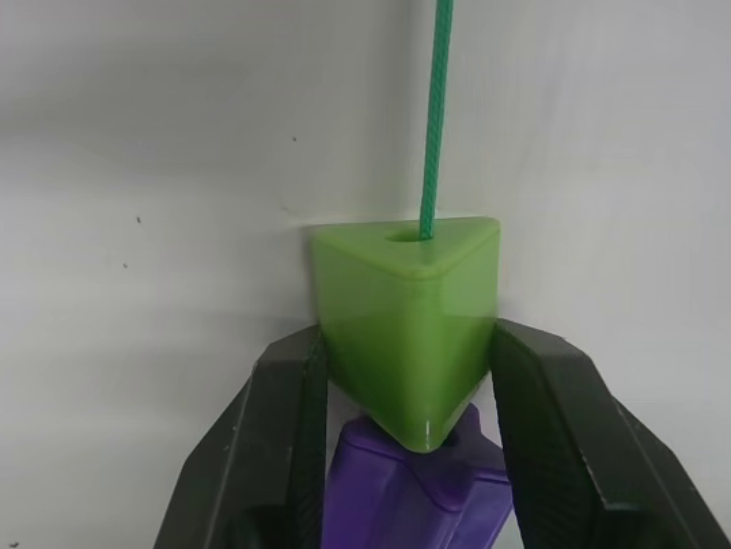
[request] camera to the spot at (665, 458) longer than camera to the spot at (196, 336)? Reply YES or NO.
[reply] NO
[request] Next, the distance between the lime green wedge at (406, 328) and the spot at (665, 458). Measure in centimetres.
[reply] about 3.6 centimeters
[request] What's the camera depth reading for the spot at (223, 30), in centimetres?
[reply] about 8.6 centimeters
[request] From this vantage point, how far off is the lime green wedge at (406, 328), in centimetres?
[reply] about 7.8 centimeters
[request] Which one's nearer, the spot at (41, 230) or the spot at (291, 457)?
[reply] the spot at (291, 457)
